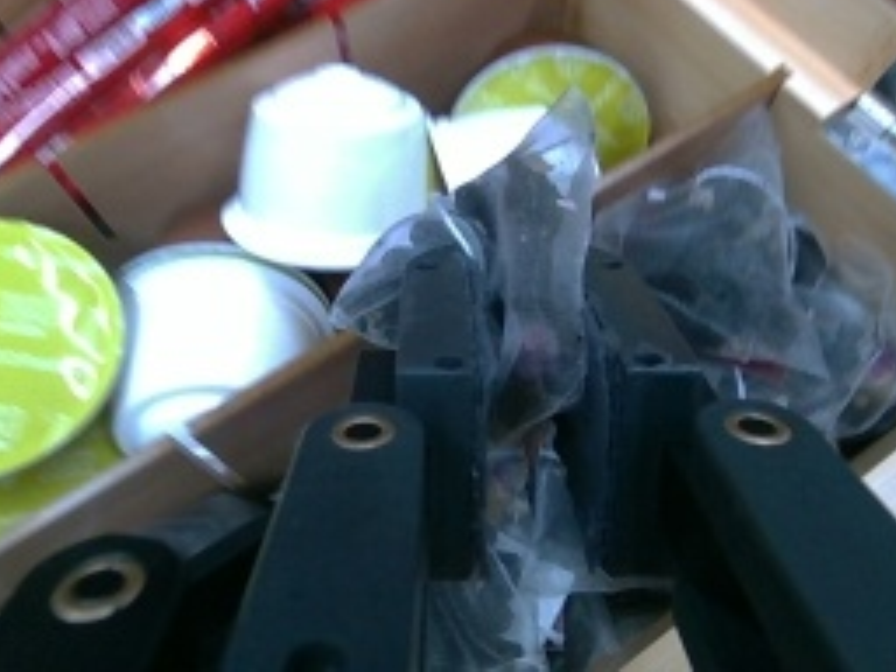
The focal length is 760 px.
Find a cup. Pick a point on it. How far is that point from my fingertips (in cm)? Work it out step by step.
Where the fingertips would meet: pixel (506, 310), depth ≈ 11.2 cm
Cup: pixel (330, 183), depth ≈ 15.5 cm
Forward = object depth - fingertip depth = 15.5 - 11.2 = 4.3 cm
Right of the fingertips ≈ -3.2 cm
Down from the fingertips ≈ -2.3 cm
Distance = sqrt(forward^2 + right^2 + down^2) = sqrt(4.3^2 + (-3.2)^2 + (-2.3)^2) = 5.8 cm
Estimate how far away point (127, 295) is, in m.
0.157
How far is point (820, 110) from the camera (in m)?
0.155
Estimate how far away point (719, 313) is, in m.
0.143
